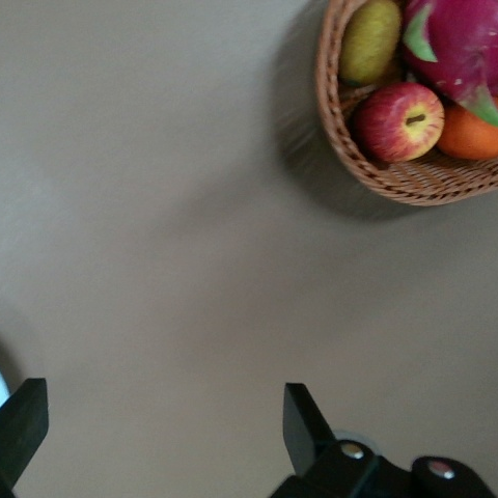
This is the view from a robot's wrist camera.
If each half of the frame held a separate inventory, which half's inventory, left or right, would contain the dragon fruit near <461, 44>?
right
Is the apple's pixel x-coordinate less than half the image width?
no
